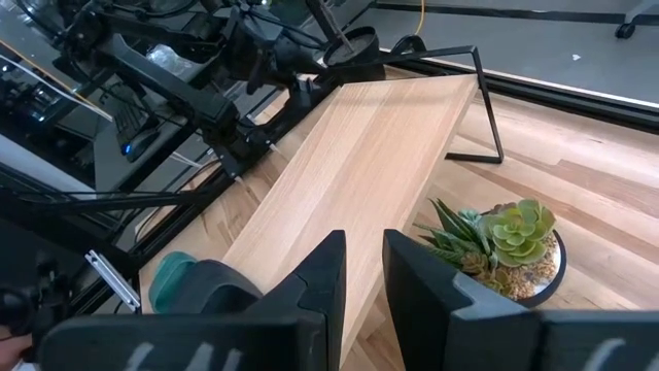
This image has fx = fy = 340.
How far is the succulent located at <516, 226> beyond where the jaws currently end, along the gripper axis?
18.6cm
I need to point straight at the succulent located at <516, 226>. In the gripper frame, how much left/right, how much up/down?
16.0cm right, 8.9cm down
